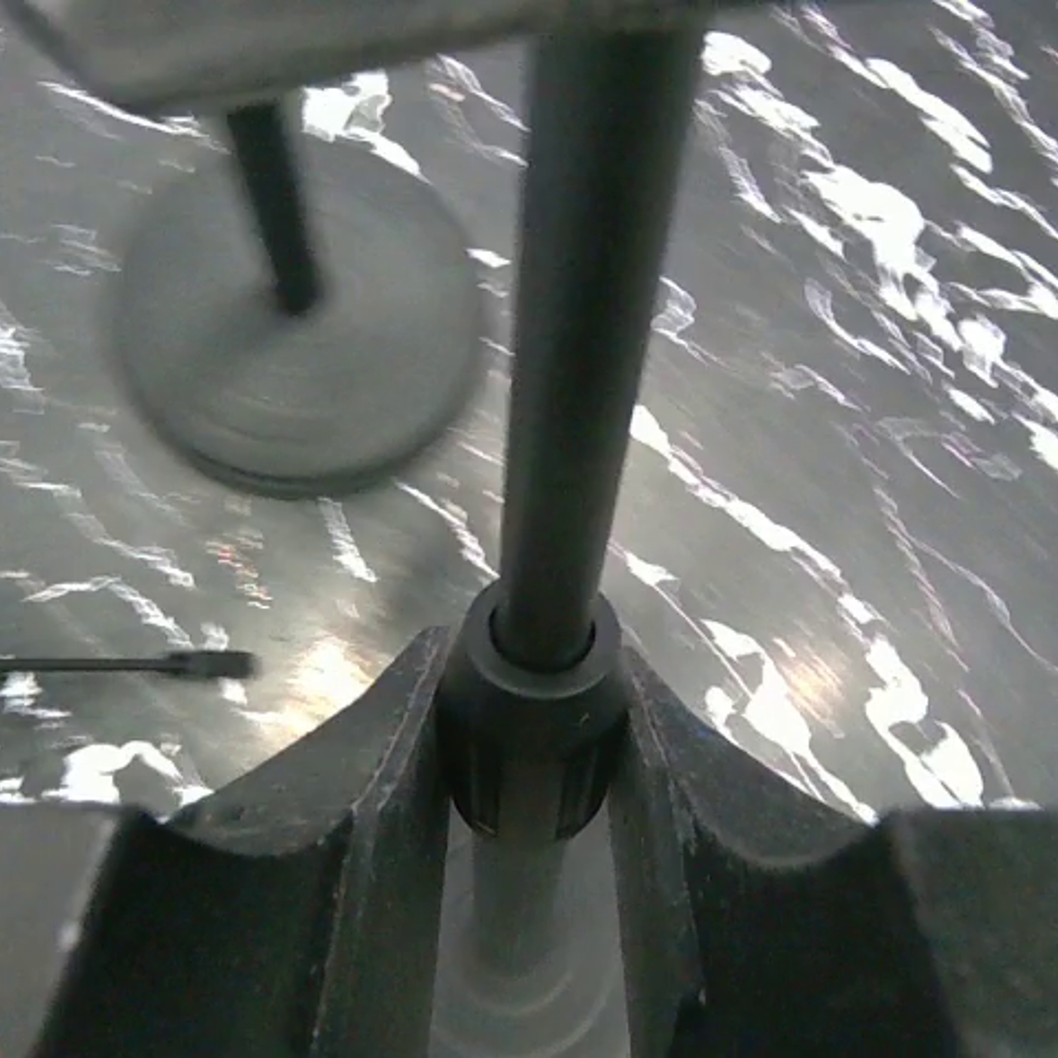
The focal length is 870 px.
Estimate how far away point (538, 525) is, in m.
0.088
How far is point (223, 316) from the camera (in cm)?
24.6
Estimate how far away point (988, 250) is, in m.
0.311
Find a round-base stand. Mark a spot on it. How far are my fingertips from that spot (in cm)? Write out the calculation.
Where the fingertips would meet: at (526, 641), depth ≈ 14.9 cm
Round-base stand: at (316, 402), depth ≈ 24.7 cm
Forward = object depth − fingertip depth = 24.7 − 14.9 = 9.8 cm
Right of the fingertips ≈ -6.1 cm
Down from the fingertips ≈ -5.7 cm
Total distance = √(forward² + right² + down²) = √(9.8² + (-6.1)² + (-5.7)²) = 12.9 cm
